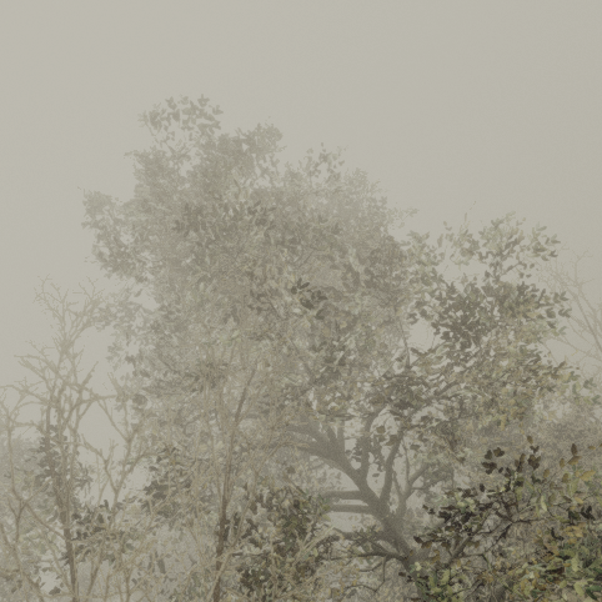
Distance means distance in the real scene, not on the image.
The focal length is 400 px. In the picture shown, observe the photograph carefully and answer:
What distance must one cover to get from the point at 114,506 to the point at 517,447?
31.7 feet

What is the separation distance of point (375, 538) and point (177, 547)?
45.5 feet

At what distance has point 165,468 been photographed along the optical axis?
7054 millimetres

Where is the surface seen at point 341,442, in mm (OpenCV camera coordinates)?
(1058, 3743, 10084)

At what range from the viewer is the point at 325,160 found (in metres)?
8.97

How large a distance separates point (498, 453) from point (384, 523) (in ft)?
15.3

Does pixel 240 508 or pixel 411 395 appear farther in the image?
pixel 240 508

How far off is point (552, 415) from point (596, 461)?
7.42m

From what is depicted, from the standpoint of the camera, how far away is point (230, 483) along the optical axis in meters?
6.07

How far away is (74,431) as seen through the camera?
5738 mm

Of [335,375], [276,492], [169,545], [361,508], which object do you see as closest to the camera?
[276,492]

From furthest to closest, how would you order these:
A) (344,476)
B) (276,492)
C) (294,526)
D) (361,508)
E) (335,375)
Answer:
(344,476)
(361,508)
(335,375)
(276,492)
(294,526)

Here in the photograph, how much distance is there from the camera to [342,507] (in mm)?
9724

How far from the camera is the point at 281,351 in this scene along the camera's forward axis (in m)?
8.54

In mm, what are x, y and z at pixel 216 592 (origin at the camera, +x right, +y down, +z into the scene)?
(-1066, 3698, 4703)

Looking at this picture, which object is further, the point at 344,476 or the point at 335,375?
the point at 344,476

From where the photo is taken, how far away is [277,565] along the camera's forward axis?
21.0 ft

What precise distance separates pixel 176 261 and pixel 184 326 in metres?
1.50

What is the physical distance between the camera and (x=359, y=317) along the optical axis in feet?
27.9

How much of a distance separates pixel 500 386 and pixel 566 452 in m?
7.24

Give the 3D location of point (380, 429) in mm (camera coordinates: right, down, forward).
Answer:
(1607, 2632, 7863)

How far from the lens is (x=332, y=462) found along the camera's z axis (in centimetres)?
1016

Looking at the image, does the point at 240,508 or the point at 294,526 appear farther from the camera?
the point at 240,508
